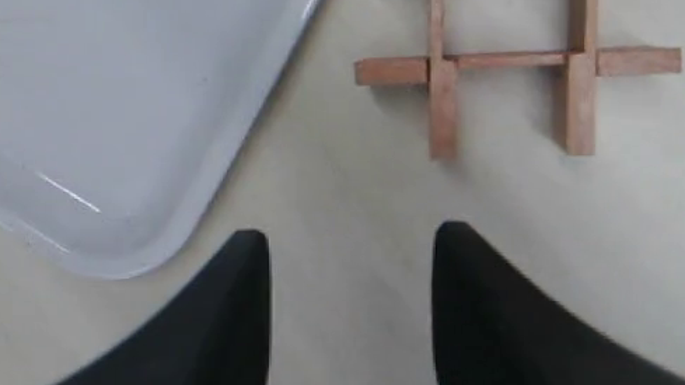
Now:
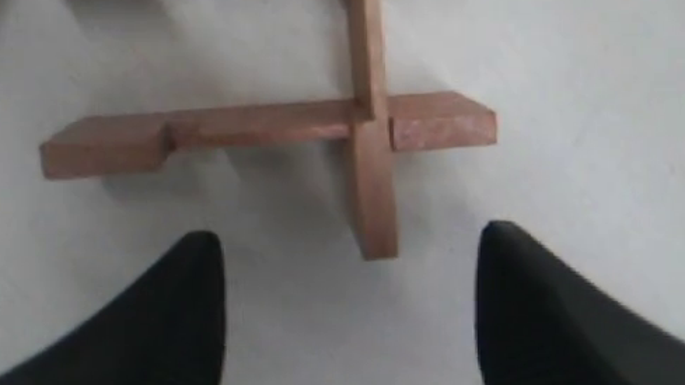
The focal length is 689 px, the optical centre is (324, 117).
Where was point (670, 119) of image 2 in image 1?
out of view
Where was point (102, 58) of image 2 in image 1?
[397, 17]
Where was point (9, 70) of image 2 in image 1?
[338, 25]
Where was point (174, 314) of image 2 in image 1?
on the gripper
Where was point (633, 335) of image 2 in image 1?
on the gripper
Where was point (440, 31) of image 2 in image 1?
out of view
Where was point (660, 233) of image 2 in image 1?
out of view
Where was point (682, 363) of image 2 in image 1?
on the gripper
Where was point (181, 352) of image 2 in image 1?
on the gripper
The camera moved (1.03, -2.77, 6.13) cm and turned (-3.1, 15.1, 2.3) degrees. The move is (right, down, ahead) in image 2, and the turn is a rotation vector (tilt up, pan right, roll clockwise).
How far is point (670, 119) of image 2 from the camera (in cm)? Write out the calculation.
In image 1: out of view, so can't triangulate
Depth by eye ≈ 14.8 cm
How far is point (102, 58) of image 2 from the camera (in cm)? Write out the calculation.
In image 1: (397, 17)
Lens distortion: small
Corrected for the turn = (397, 17) rotated by (3.1, -15.1, -2.3) degrees = (209, -22)
Disparity in x = 209 - 102 = 107 px
Pixels from centre = 209 - 324 = -115 px
Depth = (focal length · move right - pixels from centre · move ahead) / disparity = (689 · 1.03 - (-115) · 6.13) / 107 = (709.67 - (-704.95)) / 107 = 1414.62 / 107 = 13.2 cm
